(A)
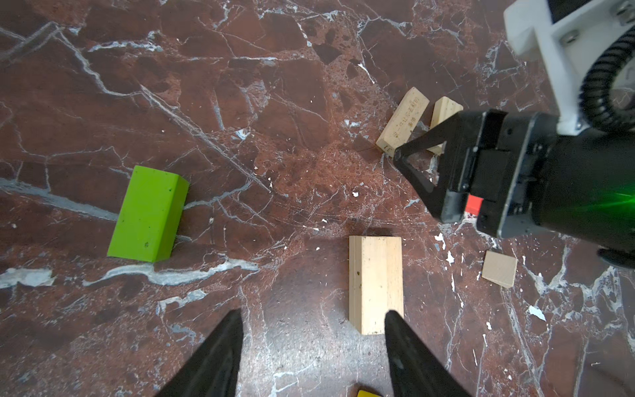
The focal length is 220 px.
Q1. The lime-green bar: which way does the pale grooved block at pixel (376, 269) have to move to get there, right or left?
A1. left

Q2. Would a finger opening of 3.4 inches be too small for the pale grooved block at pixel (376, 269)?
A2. No.

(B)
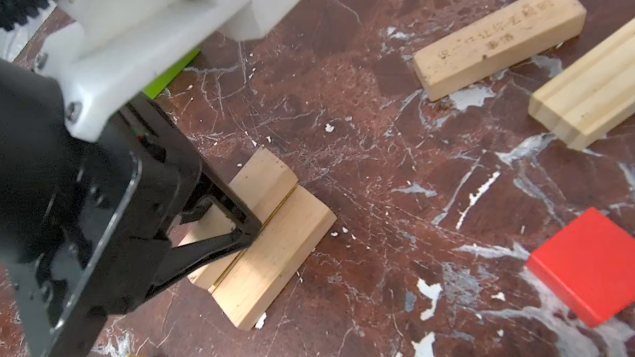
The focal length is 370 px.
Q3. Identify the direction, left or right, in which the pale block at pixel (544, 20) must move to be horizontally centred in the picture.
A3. left

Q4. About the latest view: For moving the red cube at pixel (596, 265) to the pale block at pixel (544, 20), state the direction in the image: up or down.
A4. up

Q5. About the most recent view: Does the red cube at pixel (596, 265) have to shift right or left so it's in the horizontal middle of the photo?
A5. left

